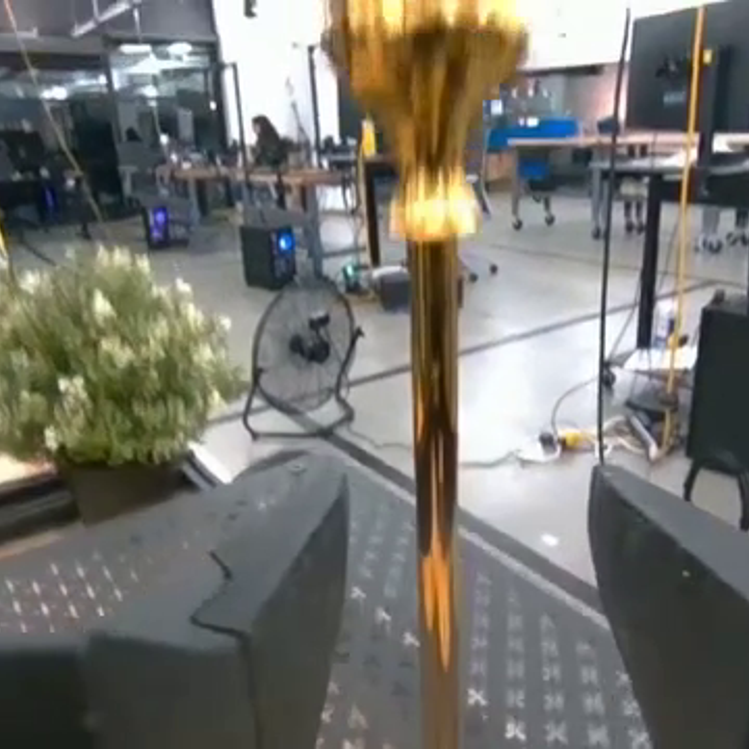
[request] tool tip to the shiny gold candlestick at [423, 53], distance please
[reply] Approximately 0.066 meters.
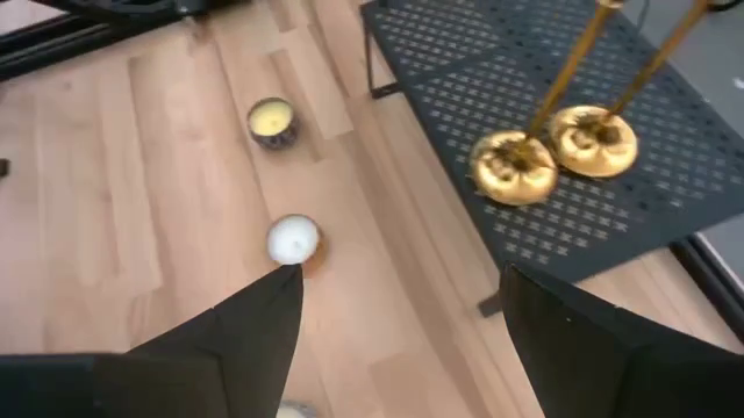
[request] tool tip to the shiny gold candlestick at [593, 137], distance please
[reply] Approximately 0.245 meters.
